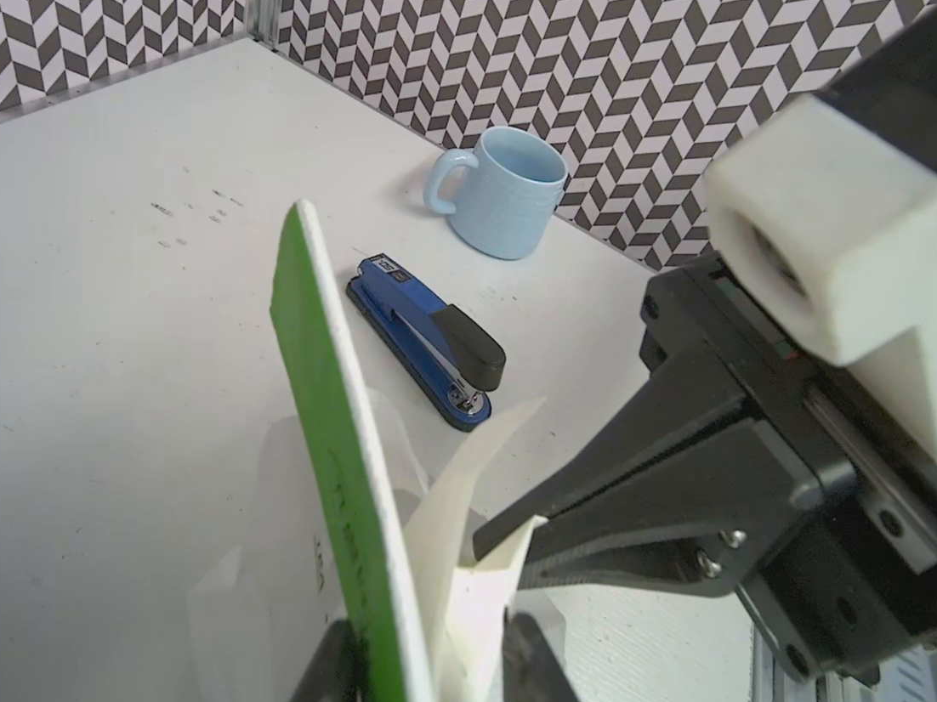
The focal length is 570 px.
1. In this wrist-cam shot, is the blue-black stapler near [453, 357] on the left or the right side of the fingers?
right
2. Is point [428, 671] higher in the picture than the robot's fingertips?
No.
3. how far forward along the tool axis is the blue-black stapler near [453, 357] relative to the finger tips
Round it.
0.29 meters along the approach axis.
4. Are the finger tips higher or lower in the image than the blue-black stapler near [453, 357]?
In the image, the finger tips appear lower than the blue-black stapler near [453, 357].
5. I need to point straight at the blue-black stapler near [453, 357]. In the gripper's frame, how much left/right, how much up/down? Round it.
Go 0.04 meters right and 0.13 meters down.
